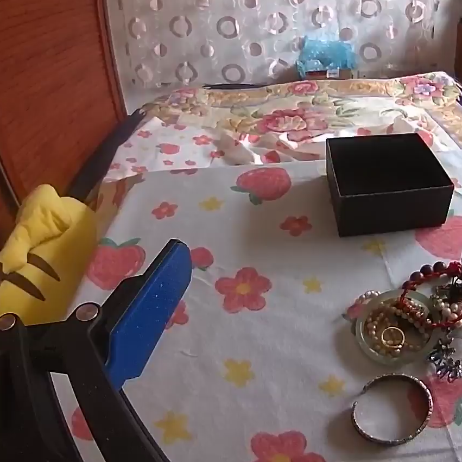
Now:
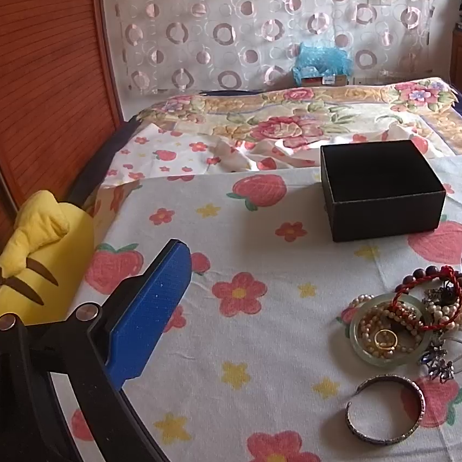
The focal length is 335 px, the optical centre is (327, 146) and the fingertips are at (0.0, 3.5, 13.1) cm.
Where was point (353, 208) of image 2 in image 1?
[360, 201]
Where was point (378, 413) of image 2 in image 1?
[384, 413]
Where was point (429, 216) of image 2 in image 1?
[437, 210]
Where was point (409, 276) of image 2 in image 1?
[416, 272]
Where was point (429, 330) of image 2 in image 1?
[437, 328]
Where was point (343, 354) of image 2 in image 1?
[350, 351]
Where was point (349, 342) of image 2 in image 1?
[355, 339]
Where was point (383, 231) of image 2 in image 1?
[389, 225]
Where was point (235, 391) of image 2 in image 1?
[238, 389]
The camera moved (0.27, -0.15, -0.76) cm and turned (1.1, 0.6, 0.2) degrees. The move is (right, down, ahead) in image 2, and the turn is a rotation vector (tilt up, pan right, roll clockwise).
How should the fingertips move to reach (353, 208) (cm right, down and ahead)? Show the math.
In image 1: (360, 201)
Lens distortion: small
Corrected for the turn = (360, 201) rotated by (-1.1, -0.6, -0.2) degrees = (357, 207)
Shift in x = 357 - 353 = 4 px, too small to triangulate
Estimated depth: about 34.2 cm
Right of the camera = (x - centre x) * depth / focal length = (353 - 327) * 34.2 / 335 = 2.7 cm
Down from the camera = (y - centre y) * depth / focal length = (208 - 146) * 34.2 / 335 = 6.3 cm
From the fingertips = (right, down, depth) - fingertips = (2.7, 6.3, 34.2) - (0.0, 3.5, 13.1) = (2.7, 2.8, 21.1) cm
Between the fingers? no
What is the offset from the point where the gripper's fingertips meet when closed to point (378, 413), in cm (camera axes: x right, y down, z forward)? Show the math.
In image 1: (384, 413)
Lens distortion: too large to triangulate
Estimated depth: about 18.9 cm
Right of the camera: about 3.8 cm
Down from the camera: about 20.1 cm
From the fingertips = (right, down, depth) - fingertips = (3.8, 20.1, 18.9) - (0.0, 3.5, 13.1) = (3.8, 16.6, 5.8) cm
Between the fingers? no
